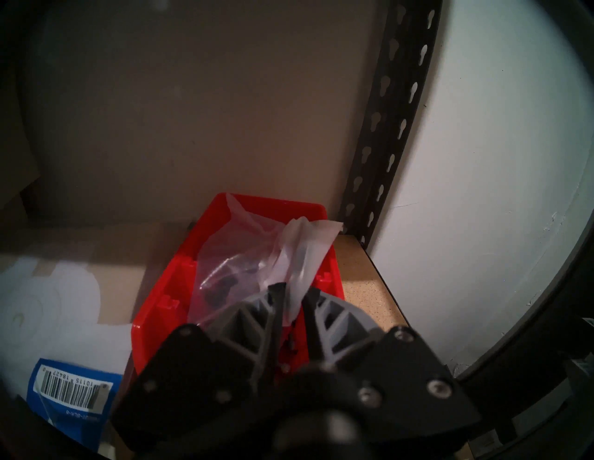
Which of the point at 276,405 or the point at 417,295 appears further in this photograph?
the point at 417,295

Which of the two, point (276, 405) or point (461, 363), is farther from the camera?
point (461, 363)

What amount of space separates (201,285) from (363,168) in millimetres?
224

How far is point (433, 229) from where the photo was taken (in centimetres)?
37.1

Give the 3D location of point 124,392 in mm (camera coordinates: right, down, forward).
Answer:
(-77, 74, 82)

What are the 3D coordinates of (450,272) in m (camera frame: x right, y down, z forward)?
(0.331, 0.093, 0.451)

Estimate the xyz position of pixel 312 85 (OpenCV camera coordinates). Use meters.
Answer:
(0.019, -0.151, 0.226)

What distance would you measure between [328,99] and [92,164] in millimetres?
287

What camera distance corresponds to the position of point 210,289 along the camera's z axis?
0.137 meters

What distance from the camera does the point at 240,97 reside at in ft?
0.730

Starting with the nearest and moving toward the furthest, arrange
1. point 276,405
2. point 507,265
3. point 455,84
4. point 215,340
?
point 276,405 < point 215,340 < point 455,84 < point 507,265

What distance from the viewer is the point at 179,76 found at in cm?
20.1

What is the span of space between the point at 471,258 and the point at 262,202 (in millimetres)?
472

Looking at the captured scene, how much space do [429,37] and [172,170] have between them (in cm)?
30.5

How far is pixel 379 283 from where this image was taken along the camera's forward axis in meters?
0.245

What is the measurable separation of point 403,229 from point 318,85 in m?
0.255

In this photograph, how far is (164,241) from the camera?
0.188 metres

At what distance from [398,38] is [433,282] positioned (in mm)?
453

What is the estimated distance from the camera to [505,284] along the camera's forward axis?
538 mm

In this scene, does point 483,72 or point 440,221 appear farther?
point 440,221

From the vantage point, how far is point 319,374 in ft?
0.203

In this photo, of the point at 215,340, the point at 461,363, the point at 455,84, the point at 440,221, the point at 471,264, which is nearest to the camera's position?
the point at 215,340

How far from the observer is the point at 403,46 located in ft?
0.640
